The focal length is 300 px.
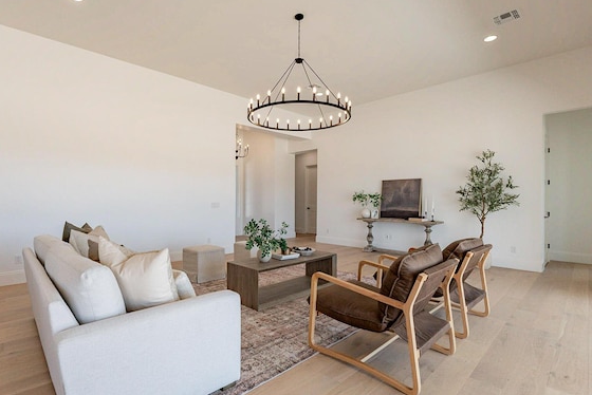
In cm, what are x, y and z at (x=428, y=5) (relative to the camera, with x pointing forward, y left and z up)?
(348, -148, 216)

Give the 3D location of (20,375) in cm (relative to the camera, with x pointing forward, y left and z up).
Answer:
(192, 187, -121)

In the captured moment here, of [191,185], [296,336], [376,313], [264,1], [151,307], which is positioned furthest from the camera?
[191,185]

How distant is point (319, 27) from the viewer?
385 centimetres

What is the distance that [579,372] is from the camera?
2211 millimetres

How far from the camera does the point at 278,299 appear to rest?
10.8 feet

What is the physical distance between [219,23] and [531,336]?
467 centimetres

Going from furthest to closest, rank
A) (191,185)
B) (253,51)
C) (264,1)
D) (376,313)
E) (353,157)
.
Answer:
(353,157) > (191,185) > (253,51) > (264,1) > (376,313)

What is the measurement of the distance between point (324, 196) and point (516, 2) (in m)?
5.30

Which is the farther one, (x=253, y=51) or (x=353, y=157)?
(x=353, y=157)

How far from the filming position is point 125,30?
3.83 m

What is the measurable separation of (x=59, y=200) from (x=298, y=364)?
415 cm

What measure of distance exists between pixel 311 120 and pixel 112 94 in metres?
4.97

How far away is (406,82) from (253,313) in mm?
5109

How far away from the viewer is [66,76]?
165 inches

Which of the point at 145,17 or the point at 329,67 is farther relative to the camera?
the point at 329,67

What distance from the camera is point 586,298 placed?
3789 mm

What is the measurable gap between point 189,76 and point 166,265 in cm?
468

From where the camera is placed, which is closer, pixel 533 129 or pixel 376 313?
pixel 376 313

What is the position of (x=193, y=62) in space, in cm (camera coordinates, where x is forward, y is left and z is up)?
(483, 168, 221)

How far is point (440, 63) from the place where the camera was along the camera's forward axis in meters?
5.08

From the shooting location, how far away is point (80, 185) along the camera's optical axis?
435cm

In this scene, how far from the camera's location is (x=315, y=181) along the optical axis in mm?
9940
